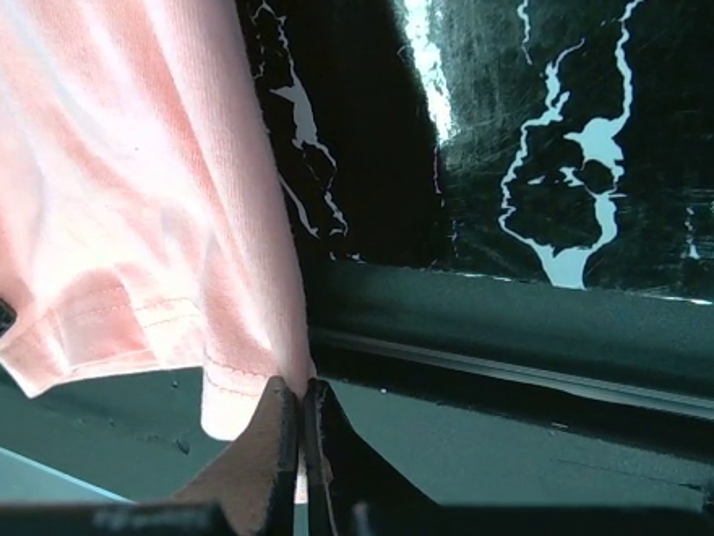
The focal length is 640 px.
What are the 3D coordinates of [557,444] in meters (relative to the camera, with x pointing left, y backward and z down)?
(-0.053, -0.169, 0.047)

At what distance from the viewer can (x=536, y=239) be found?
0.141m

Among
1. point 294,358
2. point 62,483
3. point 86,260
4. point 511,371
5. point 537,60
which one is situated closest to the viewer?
point 537,60

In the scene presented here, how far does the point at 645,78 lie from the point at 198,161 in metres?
0.097

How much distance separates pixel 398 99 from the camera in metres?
0.138

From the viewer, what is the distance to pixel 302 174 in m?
0.159

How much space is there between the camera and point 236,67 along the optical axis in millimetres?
135

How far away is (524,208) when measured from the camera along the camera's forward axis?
0.455 ft

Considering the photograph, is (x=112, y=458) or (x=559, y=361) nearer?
(x=559, y=361)

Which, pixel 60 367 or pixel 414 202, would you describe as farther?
pixel 60 367

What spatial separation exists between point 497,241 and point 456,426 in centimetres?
6.2

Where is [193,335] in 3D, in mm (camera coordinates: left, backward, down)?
(51, -194, 21)

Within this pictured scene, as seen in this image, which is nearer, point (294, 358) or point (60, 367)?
point (294, 358)

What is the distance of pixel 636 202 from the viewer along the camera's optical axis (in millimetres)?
128

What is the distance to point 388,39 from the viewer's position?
13.2 centimetres

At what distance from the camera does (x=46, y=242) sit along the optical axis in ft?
0.673

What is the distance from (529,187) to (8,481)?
399mm

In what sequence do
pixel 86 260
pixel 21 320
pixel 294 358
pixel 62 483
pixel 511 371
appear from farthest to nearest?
pixel 62 483 > pixel 21 320 > pixel 86 260 > pixel 511 371 > pixel 294 358

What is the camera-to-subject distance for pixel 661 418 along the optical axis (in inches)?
6.20

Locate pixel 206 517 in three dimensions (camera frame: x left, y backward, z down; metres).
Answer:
(0.008, -0.034, 0.014)

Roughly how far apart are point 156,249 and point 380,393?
0.078 m

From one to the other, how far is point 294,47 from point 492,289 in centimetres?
7.2

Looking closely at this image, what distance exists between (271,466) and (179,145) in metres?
0.093
